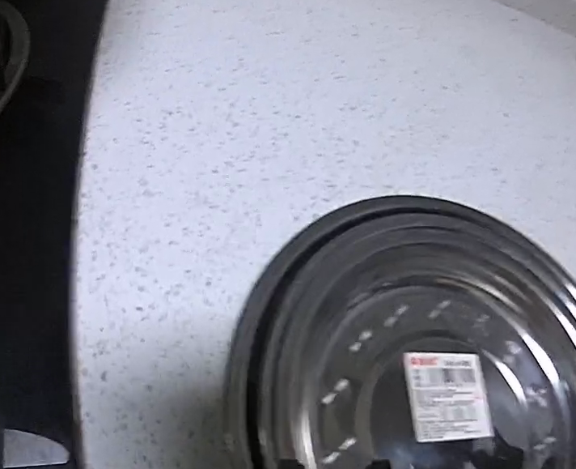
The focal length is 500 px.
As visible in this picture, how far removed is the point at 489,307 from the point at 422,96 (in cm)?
17.9

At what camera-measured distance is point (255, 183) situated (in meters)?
0.26

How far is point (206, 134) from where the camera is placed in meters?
0.27

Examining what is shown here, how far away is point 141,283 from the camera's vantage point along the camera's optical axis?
20.9 cm

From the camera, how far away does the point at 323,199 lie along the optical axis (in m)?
0.26

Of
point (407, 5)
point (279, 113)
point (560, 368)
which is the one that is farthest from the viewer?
point (407, 5)

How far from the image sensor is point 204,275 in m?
0.22

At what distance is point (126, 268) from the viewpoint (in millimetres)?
211

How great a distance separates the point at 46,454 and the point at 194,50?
24.8 cm

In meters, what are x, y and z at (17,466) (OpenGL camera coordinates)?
(-0.101, -0.077, -0.148)

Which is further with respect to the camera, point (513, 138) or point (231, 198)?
point (513, 138)

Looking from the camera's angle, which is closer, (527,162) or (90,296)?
(90,296)

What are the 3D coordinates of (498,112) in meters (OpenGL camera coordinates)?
(0.162, 0.104, -0.367)

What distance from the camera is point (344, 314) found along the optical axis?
0.20 m

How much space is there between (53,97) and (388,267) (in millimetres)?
203

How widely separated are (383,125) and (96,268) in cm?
19.3

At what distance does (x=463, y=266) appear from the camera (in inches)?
8.69

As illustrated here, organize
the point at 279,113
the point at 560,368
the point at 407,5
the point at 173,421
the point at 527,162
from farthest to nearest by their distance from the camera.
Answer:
the point at 407,5
the point at 527,162
the point at 279,113
the point at 560,368
the point at 173,421

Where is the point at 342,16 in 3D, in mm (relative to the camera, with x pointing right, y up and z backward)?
(39, 179, -378)

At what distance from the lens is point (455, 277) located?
8.68 inches

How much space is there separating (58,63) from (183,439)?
0.23 m

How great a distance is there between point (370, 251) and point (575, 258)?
0.608 feet

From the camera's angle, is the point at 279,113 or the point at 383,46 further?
the point at 383,46
